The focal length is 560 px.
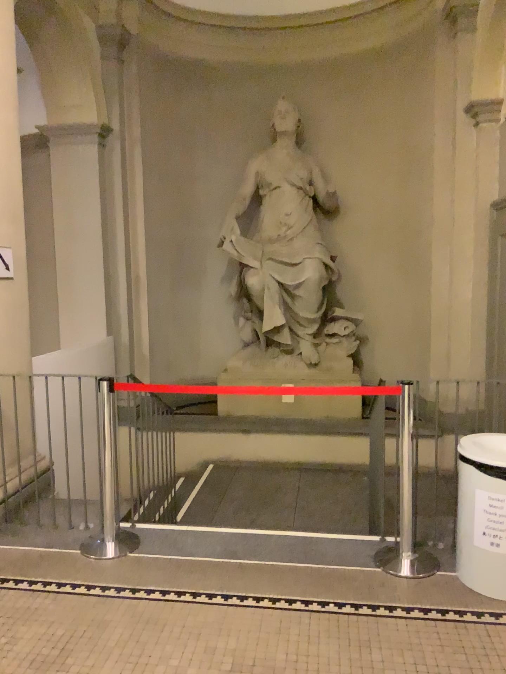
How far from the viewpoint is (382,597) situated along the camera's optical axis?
2734 mm

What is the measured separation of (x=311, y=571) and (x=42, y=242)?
3.10m

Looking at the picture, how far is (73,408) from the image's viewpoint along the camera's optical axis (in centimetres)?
355

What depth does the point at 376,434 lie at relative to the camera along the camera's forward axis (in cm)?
340

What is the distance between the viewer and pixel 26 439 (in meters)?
3.95

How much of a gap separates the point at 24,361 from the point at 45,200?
1.31 m

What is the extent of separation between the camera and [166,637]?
2.49 meters

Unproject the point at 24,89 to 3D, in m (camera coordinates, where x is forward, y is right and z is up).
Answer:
(4.16, -1.70, 1.79)

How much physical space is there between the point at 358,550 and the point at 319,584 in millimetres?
409

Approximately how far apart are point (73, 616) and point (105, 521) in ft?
2.53

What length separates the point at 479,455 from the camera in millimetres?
2736

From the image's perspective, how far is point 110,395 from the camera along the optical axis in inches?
131

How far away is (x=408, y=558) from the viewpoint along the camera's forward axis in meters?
3.05

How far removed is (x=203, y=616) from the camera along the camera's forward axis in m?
2.61

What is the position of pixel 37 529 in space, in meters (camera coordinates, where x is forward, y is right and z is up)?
(3.48, -1.34, -1.24)

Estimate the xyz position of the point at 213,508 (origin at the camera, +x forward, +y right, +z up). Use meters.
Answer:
(4.91, -0.34, -1.57)

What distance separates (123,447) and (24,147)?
90.8 inches
